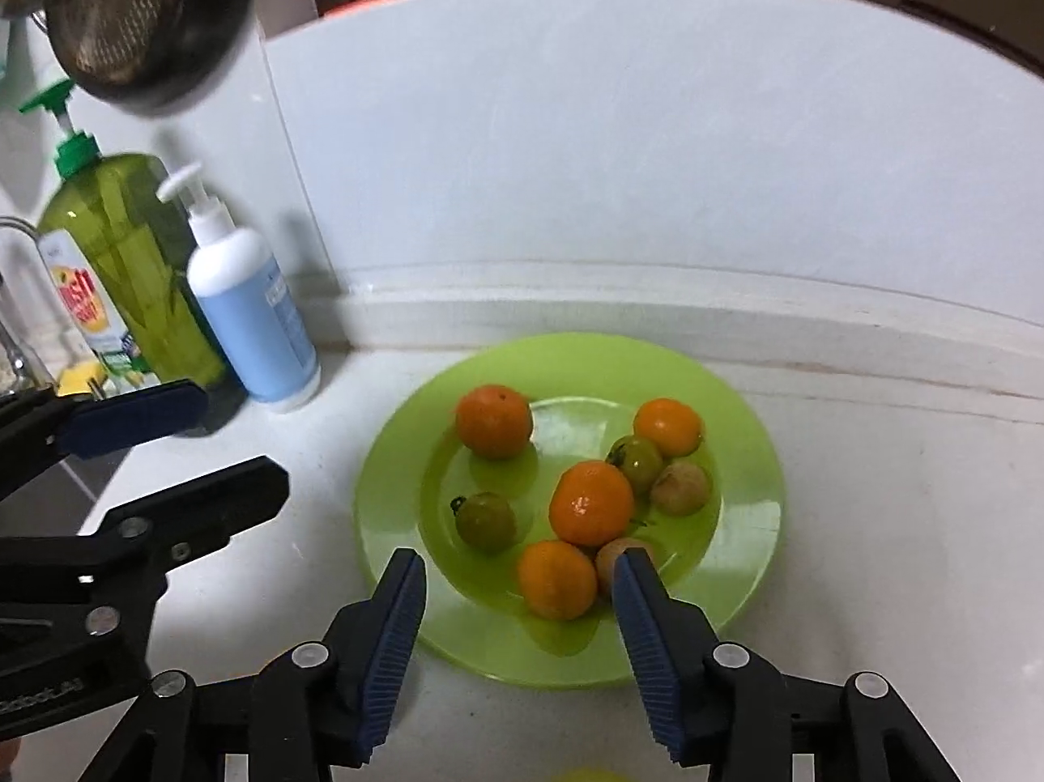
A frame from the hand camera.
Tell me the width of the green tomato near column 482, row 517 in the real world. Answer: 2.8 cm
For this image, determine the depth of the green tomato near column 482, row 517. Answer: 22.6 cm
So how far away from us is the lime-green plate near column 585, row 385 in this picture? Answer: 30.1 cm
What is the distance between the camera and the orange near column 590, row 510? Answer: 21.1 cm
